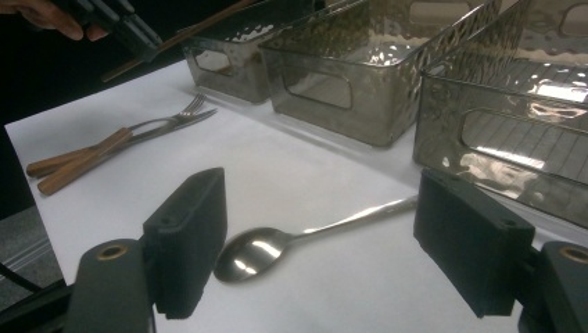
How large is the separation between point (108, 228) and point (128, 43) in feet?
0.626

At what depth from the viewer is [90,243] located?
0.228 m

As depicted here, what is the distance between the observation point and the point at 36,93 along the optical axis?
2.525 feet

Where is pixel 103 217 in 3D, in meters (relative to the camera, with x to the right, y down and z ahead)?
(-0.159, 0.042, 0.250)

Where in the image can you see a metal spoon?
[250, 253]

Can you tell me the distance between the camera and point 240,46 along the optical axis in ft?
1.079

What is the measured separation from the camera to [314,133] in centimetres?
30.5

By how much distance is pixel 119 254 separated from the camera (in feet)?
0.203

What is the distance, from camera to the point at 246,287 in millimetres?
182

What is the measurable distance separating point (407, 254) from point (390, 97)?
0.120 m

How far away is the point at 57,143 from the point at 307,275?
1.177ft

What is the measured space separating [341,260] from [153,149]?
24.0cm

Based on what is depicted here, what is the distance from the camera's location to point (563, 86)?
0.315m

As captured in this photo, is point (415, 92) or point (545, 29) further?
point (545, 29)

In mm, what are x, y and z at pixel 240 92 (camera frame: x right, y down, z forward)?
(-67, -94, 381)

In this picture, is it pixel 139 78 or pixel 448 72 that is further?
pixel 139 78

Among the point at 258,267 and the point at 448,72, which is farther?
the point at 448,72

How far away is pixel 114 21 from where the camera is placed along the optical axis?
0.290 meters
